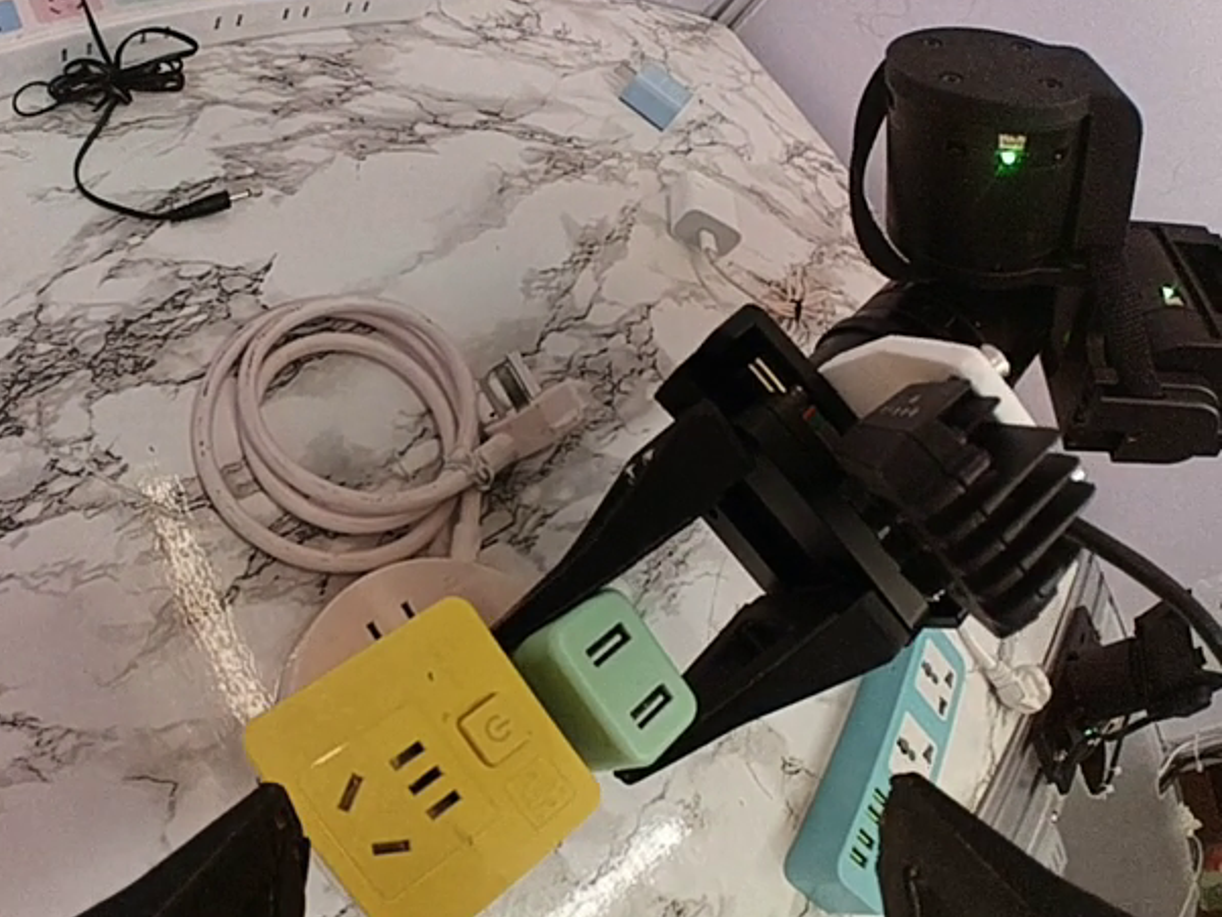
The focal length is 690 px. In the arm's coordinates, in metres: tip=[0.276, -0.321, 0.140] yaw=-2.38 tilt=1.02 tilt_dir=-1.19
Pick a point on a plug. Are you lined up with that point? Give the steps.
Plug: at (596, 665)
Where the gripper would land if it went straight down: (477, 821)
Gap right in the image ≈ 0.025 m
Gap up in the image ≈ 0.035 m
Image right, in the arm's axes = (cos(yaw), sin(yaw)) = (cos(-2.38), sin(-2.38)) = (-0.724, -0.690)
Image up, in the arm's axes = (-sin(yaw), cos(yaw)) = (0.690, -0.724)
Move = gap right × image right + gap up × image up = 0.025 × (-0.724, -0.690) + 0.035 × (0.690, -0.724) = (0.006, -0.043) m
Goal = tip + move = (0.276, -0.321) + (0.006, -0.043) = (0.282, -0.364) m
Distance to move = √(0.006² + (-0.043)²) = 0.043 m
Lined up (within 0.02 m)? 0.043 ≥ 0.02, so no
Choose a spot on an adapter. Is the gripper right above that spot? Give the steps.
Adapter: at (423, 767)
Where the gripper would land if it went straight down: (477, 821)
Gap right in the image ≈ -0.012 m
Gap up in the image ≈ 0.011 m
Image right, in the arm's axes = (cos(yaw), sin(yaw)) = (cos(-2.38), sin(-2.38)) = (-0.724, -0.690)
Image up, in the arm's axes = (-sin(yaw), cos(yaw)) = (0.690, -0.724)
Move = gap right × image right + gap up × image up = -0.012 × (-0.724, -0.690) + 0.011 × (0.690, -0.724) = (0.016, 0.000) m
Goal = tip + move = (0.276, -0.321) + (0.016, 0.000) = (0.292, -0.321) m
Distance to move = √(0.016² + 0.000²) = 0.016 m
Lined up (within 0.02 m)? 0.016 < 0.02, so yes
